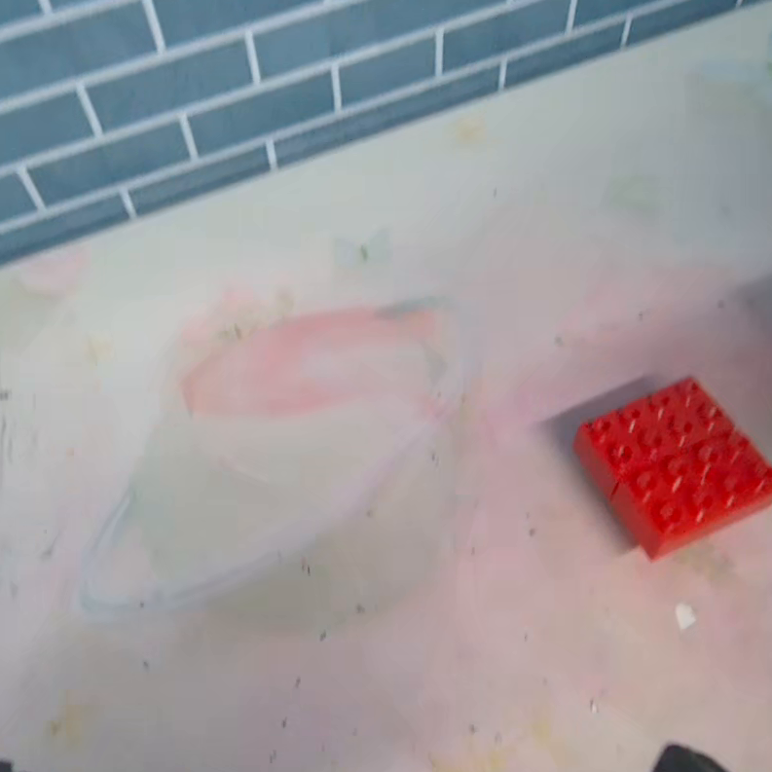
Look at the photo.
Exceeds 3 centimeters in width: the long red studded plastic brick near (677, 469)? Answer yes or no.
yes
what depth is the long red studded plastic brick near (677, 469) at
Somewhere near 29.9 centimeters.
